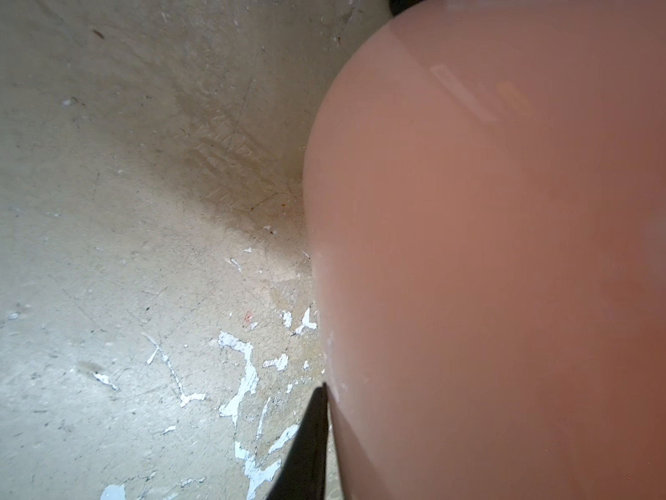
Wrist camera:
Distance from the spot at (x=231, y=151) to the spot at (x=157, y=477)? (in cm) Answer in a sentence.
In the real scene, the spot at (x=157, y=477) and the spot at (x=231, y=151) are separated by 20 centimetres, point to point.
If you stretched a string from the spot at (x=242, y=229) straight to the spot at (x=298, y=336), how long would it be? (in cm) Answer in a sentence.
Measured point to point, the spot at (x=242, y=229) and the spot at (x=298, y=336) are 10 centimetres apart.
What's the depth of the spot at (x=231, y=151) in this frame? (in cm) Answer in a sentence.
The depth of the spot at (x=231, y=151) is 18 centimetres.
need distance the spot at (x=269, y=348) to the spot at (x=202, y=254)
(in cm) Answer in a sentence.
The distance separating the spot at (x=269, y=348) and the spot at (x=202, y=254) is roughly 9 centimetres.
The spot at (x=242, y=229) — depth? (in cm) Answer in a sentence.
In camera coordinates, the spot at (x=242, y=229) has a depth of 19 centimetres.
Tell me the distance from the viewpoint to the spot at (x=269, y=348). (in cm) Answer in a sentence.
The spot at (x=269, y=348) is at a depth of 23 centimetres.
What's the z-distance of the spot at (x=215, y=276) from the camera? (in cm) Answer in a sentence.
As far as I can tell, the spot at (x=215, y=276) is 19 centimetres from the camera.
